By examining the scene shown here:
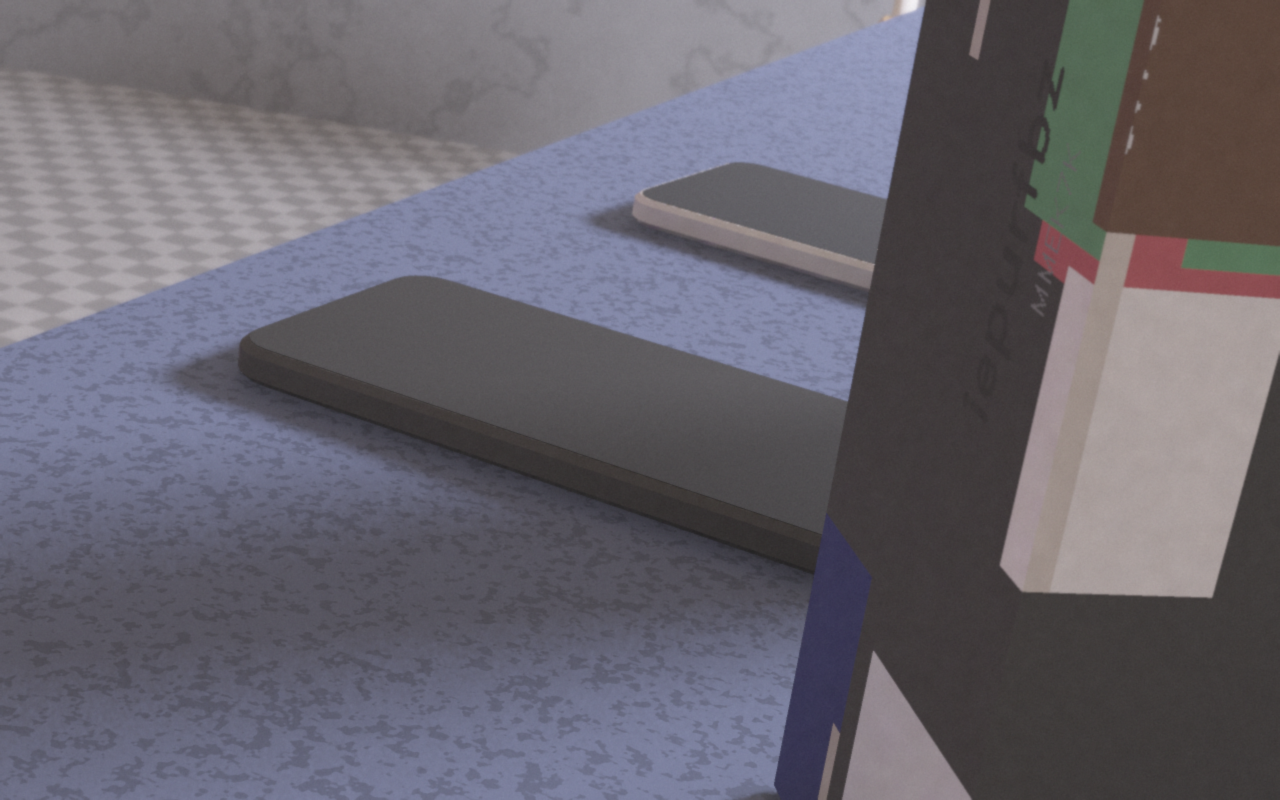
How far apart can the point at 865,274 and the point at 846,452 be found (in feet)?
0.901

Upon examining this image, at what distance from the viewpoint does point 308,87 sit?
3.422 meters

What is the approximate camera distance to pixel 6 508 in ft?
1.142

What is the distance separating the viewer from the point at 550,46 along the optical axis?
11.002 feet

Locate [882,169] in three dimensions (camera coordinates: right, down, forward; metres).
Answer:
(0.085, -0.080, 0.690)

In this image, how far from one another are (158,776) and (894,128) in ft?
1.744

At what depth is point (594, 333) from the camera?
1.497ft

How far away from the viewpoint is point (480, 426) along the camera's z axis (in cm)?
39.5

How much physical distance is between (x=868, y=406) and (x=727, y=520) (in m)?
0.110

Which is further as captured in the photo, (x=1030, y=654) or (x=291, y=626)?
(x=291, y=626)

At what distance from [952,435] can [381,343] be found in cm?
21.3

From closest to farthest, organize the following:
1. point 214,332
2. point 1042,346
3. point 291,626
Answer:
point 1042,346 → point 291,626 → point 214,332

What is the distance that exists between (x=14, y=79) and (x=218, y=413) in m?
3.202

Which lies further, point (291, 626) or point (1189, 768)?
point (291, 626)

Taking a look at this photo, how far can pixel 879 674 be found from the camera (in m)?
0.258

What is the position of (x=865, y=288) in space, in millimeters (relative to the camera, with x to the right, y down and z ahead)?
(62, -31, 545)

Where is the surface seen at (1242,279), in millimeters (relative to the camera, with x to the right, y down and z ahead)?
(64, -13, 210)

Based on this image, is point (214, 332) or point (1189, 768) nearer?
point (1189, 768)

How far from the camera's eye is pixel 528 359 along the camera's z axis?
1.422 feet

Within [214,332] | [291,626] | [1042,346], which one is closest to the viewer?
[1042,346]

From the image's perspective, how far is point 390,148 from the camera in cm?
332.5

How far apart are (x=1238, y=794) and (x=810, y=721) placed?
0.066 m

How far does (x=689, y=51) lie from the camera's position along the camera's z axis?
10.929 ft
